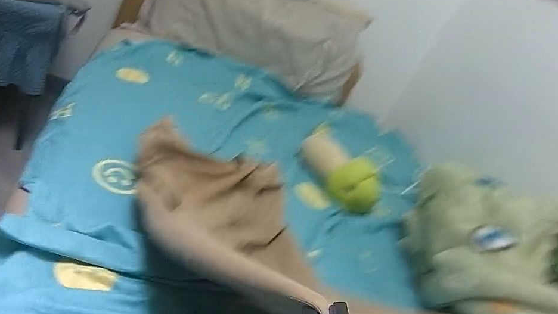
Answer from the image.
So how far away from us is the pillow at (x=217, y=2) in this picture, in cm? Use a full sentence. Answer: The pillow at (x=217, y=2) sits 115 cm from the camera.
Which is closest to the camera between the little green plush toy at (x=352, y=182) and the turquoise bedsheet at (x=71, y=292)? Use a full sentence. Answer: Weighing the little green plush toy at (x=352, y=182) against the turquoise bedsheet at (x=71, y=292) for camera distance, the nearer is the turquoise bedsheet.
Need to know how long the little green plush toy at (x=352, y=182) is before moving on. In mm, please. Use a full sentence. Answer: The object referred to as the little green plush toy at (x=352, y=182) is roughly 201 mm long.
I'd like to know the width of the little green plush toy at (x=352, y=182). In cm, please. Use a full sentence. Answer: To fit around the little green plush toy at (x=352, y=182), the fingers should spread 9 cm.
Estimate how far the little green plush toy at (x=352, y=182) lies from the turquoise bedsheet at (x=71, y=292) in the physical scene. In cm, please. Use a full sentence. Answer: Taking depth into account, the turquoise bedsheet at (x=71, y=292) and the little green plush toy at (x=352, y=182) are 59 cm apart.
